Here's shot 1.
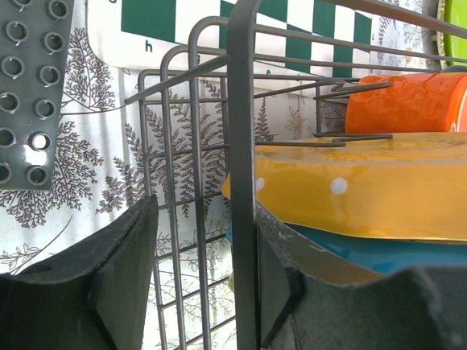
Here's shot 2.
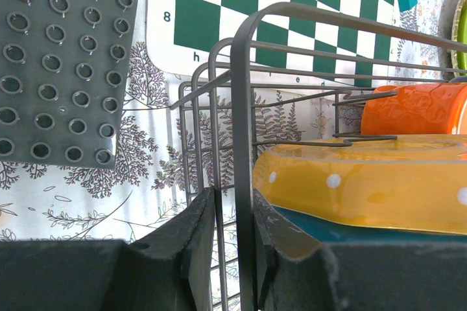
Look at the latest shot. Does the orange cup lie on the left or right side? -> right
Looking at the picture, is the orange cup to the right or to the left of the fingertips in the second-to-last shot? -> right
